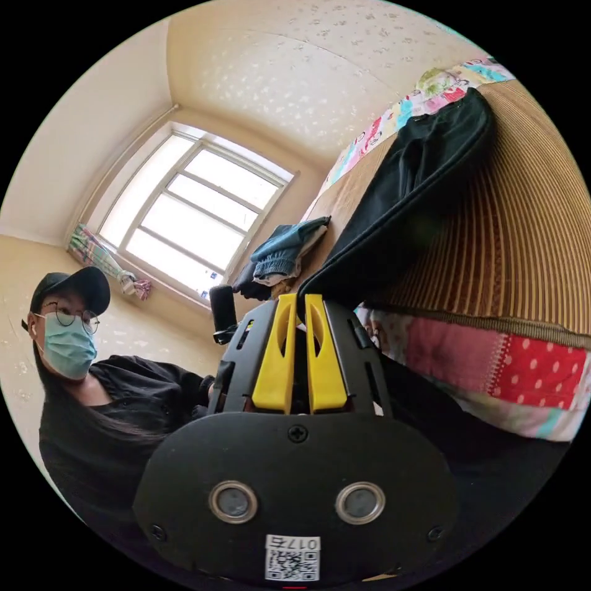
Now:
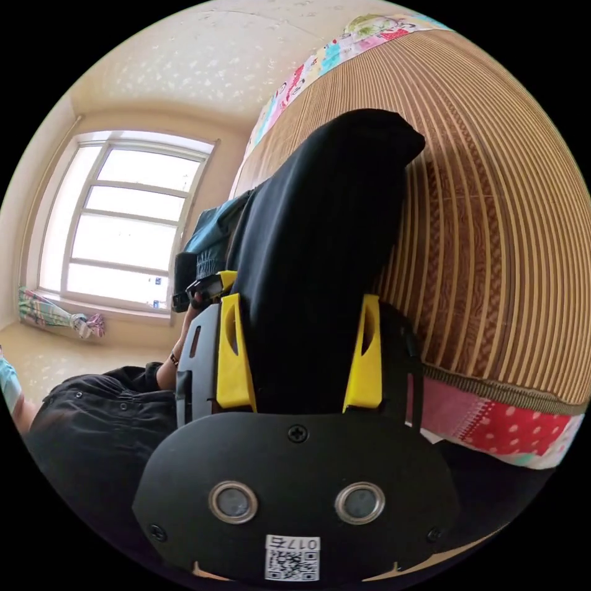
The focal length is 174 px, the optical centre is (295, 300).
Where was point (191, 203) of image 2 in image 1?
[263, 219]
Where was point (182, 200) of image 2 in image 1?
[255, 215]
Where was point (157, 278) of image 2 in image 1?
[214, 273]
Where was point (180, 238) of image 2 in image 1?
[245, 245]
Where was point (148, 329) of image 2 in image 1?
[188, 314]
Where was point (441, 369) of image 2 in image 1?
[467, 315]
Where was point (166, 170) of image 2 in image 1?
[247, 184]
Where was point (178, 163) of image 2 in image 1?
[259, 182]
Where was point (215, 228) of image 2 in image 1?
[295, 235]
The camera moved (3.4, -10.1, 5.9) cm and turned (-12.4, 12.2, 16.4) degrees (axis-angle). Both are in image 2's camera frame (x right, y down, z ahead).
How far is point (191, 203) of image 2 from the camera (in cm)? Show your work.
Match in image 1: (263, 219)
Lens distortion: too large to triangulate
Depth by eye ≈ 127.0 cm
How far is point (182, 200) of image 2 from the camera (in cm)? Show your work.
Match in image 1: (255, 215)
Lens distortion: too large to triangulate
Depth by eye ≈ 132.0 cm
